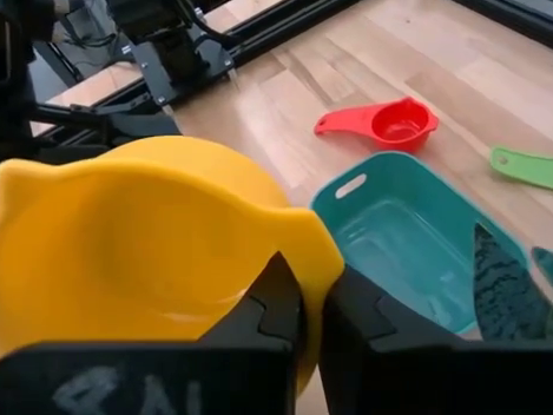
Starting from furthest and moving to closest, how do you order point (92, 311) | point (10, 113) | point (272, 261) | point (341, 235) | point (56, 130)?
point (56, 130)
point (341, 235)
point (10, 113)
point (92, 311)
point (272, 261)

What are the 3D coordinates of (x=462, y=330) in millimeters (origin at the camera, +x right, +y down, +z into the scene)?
(136, 90, 279)

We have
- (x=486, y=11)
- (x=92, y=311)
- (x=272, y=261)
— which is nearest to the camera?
(x=272, y=261)

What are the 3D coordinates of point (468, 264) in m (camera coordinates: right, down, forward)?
(0.158, 0.047, 0.315)

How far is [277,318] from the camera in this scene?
6.4 centimetres

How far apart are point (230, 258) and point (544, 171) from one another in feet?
1.153

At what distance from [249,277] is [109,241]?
0.046 meters

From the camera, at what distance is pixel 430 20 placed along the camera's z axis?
0.506 m

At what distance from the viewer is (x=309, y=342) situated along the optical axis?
87 mm

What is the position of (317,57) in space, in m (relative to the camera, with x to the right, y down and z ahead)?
(0.056, -0.205, 0.515)

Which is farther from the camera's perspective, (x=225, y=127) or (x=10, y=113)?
(x=225, y=127)

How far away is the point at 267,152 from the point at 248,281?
33.0cm

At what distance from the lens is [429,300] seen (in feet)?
1.008

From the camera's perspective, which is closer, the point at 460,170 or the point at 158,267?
the point at 158,267

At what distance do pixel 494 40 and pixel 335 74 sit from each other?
0.193 metres

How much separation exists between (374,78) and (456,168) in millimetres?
160

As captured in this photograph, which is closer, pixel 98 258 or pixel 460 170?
pixel 98 258

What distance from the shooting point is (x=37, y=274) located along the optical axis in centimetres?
10.2

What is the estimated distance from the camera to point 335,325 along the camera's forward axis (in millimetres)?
76

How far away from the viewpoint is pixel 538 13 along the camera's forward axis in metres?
0.440

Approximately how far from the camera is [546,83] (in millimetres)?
405

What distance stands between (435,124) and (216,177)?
337 mm

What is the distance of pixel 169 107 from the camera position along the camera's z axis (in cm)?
51.4
